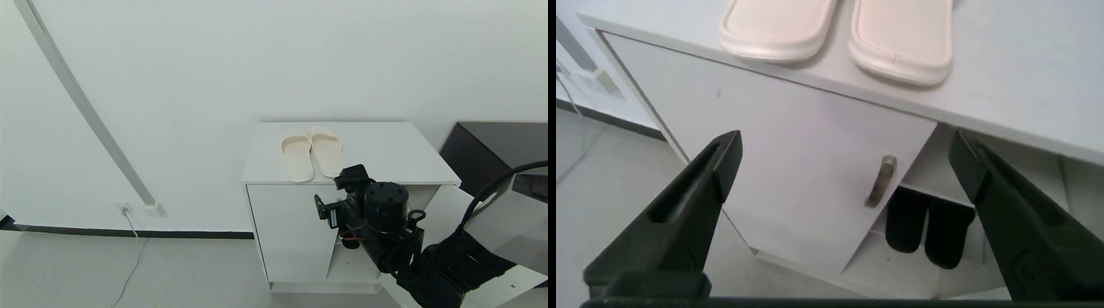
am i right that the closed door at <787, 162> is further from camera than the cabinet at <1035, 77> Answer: yep
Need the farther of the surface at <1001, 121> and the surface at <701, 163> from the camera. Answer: the surface at <1001, 121>
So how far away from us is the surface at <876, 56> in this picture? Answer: 18.4 centimetres
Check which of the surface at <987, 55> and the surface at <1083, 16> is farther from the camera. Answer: the surface at <1083, 16>
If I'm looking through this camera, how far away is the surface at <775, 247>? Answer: 69.0 centimetres
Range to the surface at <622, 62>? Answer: 23.5 centimetres
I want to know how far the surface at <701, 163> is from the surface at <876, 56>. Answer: 13.3 centimetres
